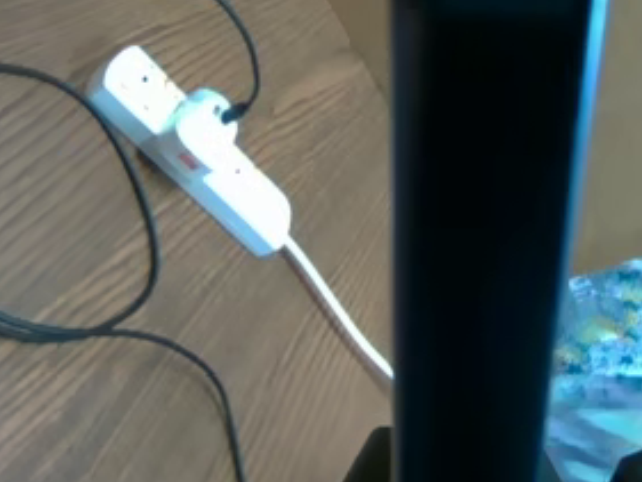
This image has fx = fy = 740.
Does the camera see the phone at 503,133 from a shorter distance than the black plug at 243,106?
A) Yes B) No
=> A)
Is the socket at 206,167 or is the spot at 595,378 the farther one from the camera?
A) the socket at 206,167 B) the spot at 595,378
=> B)
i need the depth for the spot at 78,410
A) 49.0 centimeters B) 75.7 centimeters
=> A)
